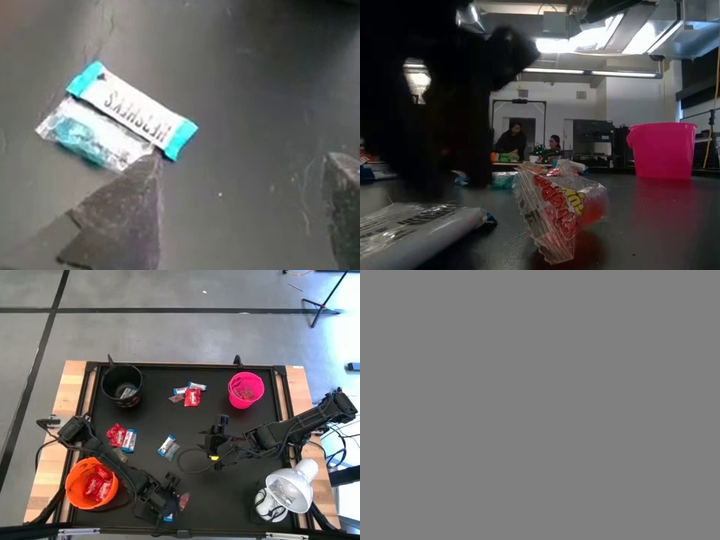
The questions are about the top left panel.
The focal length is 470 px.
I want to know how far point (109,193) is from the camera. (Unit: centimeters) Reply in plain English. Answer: Along the camera's viewing axis, point (109,193) is 8.5 cm out.
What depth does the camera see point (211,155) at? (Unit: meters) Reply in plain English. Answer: Relative to the camera, point (211,155) sits at a depth of 0.357 m.
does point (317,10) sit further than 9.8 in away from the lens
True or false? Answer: True
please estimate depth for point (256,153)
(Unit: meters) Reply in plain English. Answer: The camera is separated from point (256,153) by 0.371 m.
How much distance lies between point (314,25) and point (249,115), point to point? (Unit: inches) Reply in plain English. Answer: The Euclidean distance from point (314,25) to point (249,115) measures 5.4 in.
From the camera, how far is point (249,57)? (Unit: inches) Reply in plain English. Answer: From the lens, point (249,57) is about 16.1 in away.
